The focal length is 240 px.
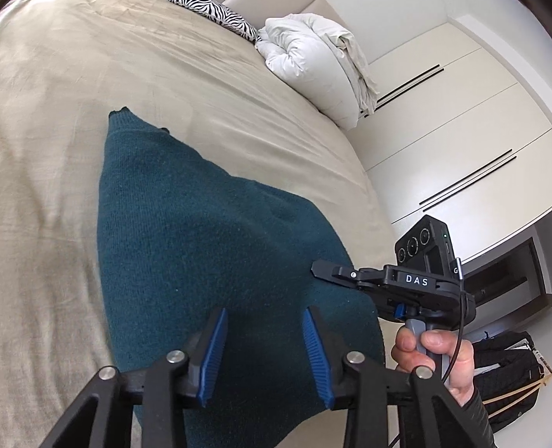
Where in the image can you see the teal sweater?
(202, 269)

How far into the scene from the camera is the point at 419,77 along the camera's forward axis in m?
1.507

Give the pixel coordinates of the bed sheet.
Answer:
[31,199]

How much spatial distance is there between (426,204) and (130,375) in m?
1.871

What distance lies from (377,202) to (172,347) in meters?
1.043

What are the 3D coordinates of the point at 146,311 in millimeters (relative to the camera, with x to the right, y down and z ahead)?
(-69, 45, 106)

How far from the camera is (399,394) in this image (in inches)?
2.24

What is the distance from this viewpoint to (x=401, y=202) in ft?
5.365

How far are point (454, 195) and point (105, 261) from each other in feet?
6.207

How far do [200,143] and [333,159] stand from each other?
1.801 feet

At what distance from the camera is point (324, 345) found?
8.3cm

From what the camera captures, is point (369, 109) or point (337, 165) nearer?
point (337, 165)

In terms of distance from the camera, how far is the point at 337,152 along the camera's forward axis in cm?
84.0

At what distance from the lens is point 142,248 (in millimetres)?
121

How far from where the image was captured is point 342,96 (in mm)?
1011

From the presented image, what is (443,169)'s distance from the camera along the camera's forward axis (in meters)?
1.421

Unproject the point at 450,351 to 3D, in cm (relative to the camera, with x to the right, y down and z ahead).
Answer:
(15.3, 10.3, 14.0)

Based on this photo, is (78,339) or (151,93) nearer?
(78,339)
